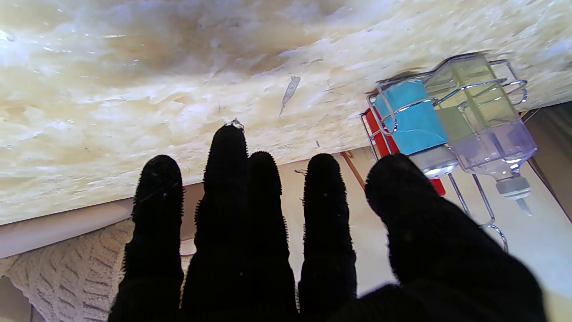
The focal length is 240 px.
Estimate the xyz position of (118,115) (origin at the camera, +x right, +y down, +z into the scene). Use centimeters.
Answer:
(-11.1, -3.1, 17.3)

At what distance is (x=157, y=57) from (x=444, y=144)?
22.6cm

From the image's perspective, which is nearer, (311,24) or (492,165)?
(311,24)

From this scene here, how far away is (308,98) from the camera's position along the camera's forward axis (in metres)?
0.225

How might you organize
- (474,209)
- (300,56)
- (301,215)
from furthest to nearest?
1. (474,209)
2. (301,215)
3. (300,56)

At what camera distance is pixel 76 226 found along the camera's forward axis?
1.182 feet

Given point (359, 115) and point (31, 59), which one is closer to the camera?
point (31, 59)

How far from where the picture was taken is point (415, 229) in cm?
6.5

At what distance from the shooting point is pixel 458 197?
1.665ft

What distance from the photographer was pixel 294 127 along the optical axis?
0.294 meters

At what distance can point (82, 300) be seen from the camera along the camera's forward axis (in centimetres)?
31.7

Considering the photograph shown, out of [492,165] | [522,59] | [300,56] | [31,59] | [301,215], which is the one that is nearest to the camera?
[31,59]

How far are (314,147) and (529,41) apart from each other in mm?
273

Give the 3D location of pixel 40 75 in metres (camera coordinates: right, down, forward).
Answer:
(-0.117, -0.042, 0.120)

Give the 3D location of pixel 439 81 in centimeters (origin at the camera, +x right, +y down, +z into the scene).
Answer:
(15.4, -7.3, 22.7)

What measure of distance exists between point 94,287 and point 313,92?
37.6cm

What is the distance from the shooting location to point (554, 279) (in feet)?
1.573

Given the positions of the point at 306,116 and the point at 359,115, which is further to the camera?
the point at 359,115

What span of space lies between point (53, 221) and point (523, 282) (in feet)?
1.604

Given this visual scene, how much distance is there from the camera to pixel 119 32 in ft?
0.359

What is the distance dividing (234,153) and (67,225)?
0.407 meters

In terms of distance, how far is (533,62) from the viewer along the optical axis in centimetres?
29.1

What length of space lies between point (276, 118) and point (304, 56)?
9.5cm
